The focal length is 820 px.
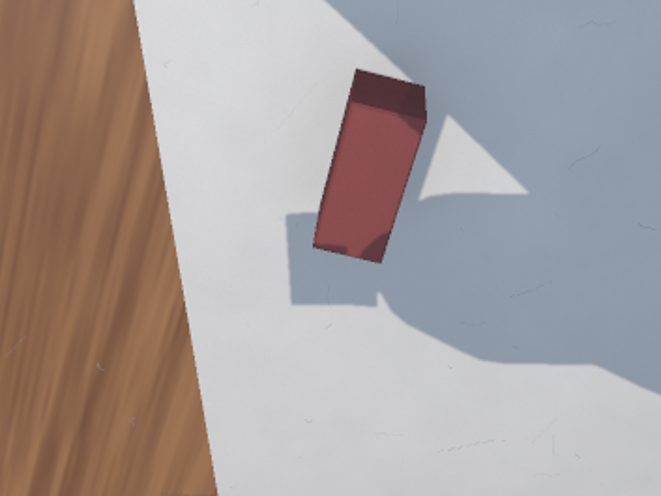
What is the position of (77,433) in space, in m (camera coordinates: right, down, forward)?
(-0.099, 0.072, 0.324)

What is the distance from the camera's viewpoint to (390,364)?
0.29 m

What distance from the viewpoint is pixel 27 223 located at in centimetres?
27.4

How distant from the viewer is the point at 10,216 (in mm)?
273

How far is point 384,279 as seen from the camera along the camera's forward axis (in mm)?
273

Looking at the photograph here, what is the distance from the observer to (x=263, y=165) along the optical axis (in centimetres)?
25.4

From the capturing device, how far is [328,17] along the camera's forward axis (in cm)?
22.8

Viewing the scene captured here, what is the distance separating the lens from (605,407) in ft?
0.97

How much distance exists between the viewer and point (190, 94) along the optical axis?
24.3 centimetres

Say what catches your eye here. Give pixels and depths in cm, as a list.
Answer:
- block (369,165): 22.1 cm

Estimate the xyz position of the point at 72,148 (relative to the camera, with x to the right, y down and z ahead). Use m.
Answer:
(-0.081, -0.031, 0.258)
